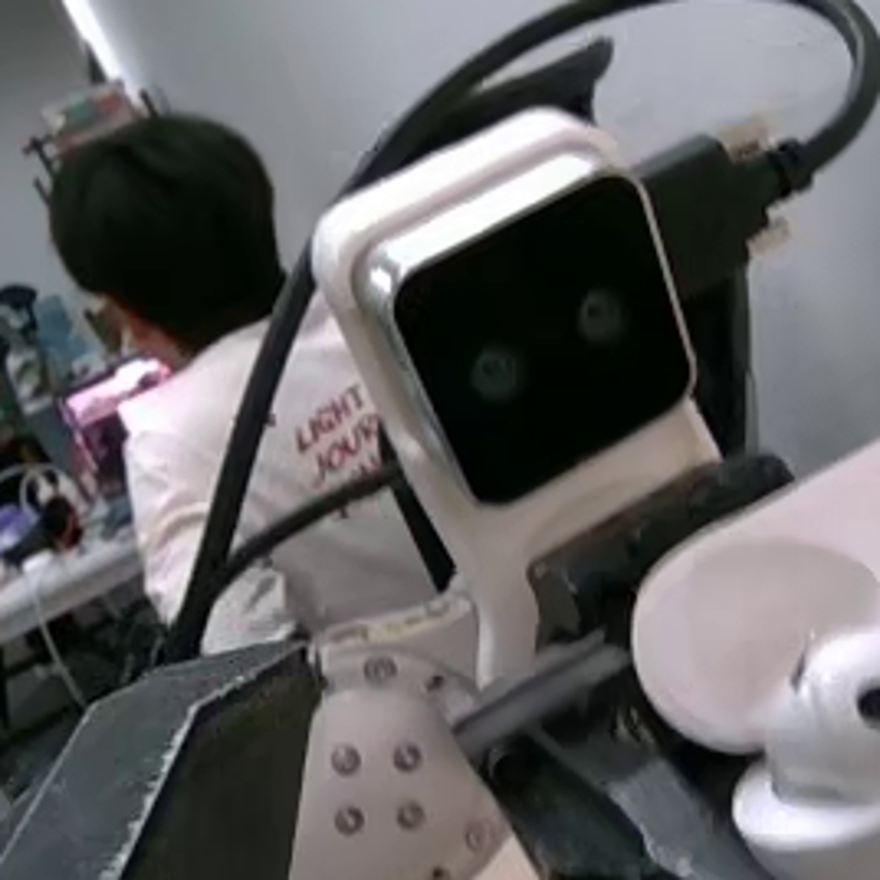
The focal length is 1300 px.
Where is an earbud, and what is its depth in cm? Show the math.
Pixel: (868, 720)
Edge pixels: (870, 628), (870, 796)
Size in pixels = 796 - 628 = 168 px
Actual size ~ 1.5 cm
Distance = focal length * actual size / size in pixels = 1300 * 1.5 / 168 = 11.6 cm
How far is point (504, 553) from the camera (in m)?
0.203
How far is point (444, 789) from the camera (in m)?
0.263
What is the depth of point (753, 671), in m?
0.124
